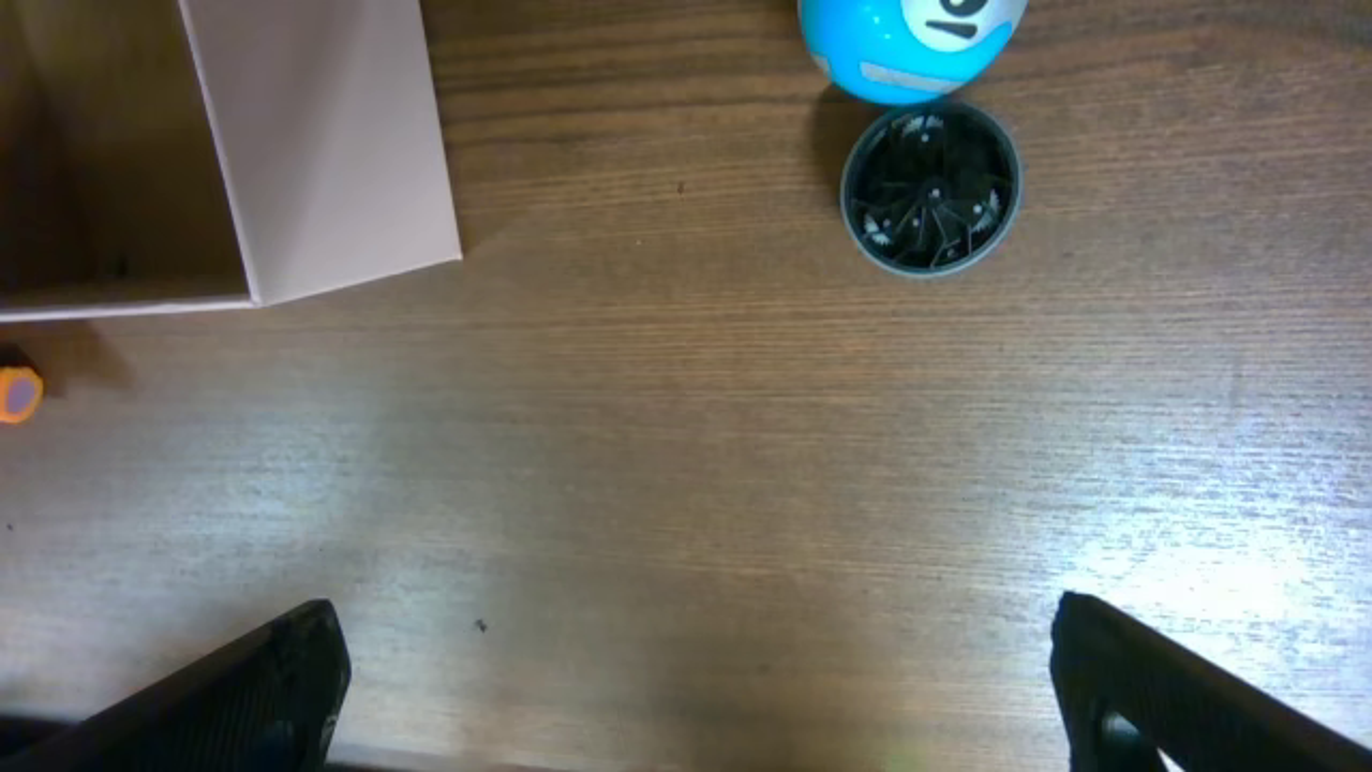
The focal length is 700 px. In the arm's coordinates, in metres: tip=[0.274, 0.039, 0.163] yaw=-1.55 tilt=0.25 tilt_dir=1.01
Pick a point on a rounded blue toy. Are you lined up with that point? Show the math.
Rounded blue toy: pixel (897, 50)
Going straight down, the gripper lands at: (782, 345)
Offset right in the picture ≈ 0.029 m
Offset up in the picture ≈ 0.091 m
Picture right, in the arm's axes = (cos(yaw), sin(yaw)) = (cos(-1.55), sin(-1.55)) = (0.021, -1.000)
Picture up, in the arm's axes = (-sin(yaw), cos(yaw)) = (1.000, 0.021)
Move = offset right * picture right + offset up * picture up = 0.029 * (0.021, -1.000) + 0.091 * (1.000, 0.021) = (0.092, -0.027) m
Goal = tip + move = (0.274, 0.039) + (0.092, -0.027) = (0.366, 0.012) m
Distance to move = sqrt(0.092^2 + (-0.027)^2) = 0.096 m
Lined up (within 0.02 m)? 0.096 >= 0.02, so no
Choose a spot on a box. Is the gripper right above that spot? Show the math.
Box: pixel (307, 159)
Going straight down, the gripper lands at: (782, 345)
Offset right in the picture ≈ -0.131 m
Offset up in the picture ≈ 0.065 m
Picture right, in the arm's axes = (cos(yaw), sin(yaw)) = (cos(-1.55), sin(-1.55)) = (0.021, -1.000)
Picture up, in the arm's axes = (-sin(yaw), cos(yaw)) = (1.000, 0.021)
Move = offset right * picture right + offset up * picture up = -0.131 * (0.021, -1.000) + 0.065 * (1.000, 0.021) = (0.062, 0.132) m
Goal = tip + move = (0.274, 0.039) + (0.062, 0.132) = (0.336, 0.171) m
Distance to move = sqrt(0.062^2 + 0.132^2) = 0.146 m
Lined up (within 0.02 m)? 0.146 >= 0.02, so no
